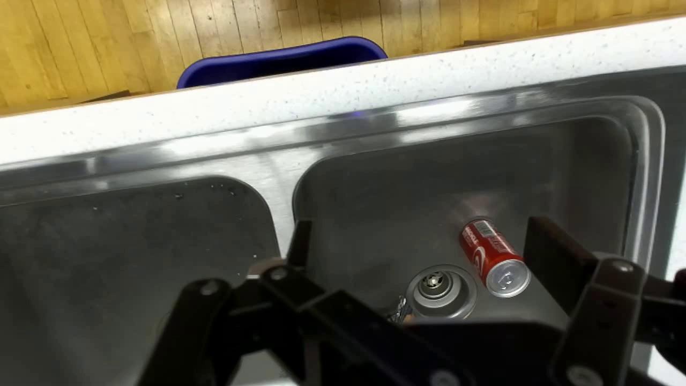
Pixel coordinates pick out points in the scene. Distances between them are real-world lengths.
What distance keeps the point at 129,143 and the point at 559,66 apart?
1.308ft

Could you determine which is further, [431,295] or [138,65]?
[138,65]

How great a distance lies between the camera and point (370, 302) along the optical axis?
59.3cm

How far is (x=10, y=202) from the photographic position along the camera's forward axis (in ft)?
1.212

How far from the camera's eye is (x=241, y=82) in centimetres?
34.5

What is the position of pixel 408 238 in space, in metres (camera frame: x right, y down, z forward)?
(0.088, 0.072, 0.557)

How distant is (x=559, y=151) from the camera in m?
0.509

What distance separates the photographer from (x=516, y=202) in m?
0.548

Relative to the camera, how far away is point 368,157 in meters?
0.503

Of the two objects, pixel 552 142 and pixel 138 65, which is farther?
pixel 138 65

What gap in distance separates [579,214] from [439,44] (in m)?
0.807

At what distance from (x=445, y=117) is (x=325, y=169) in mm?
187

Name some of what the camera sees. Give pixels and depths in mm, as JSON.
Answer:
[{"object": "drain", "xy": [440, 292], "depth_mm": 641}]

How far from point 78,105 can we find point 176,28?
2.869 feet

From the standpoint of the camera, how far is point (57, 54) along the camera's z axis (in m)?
1.097

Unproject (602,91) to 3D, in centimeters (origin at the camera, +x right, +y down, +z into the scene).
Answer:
(24.0, -9.1, 36.7)

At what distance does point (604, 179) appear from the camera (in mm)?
450

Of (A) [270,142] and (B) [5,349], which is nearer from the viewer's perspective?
(A) [270,142]
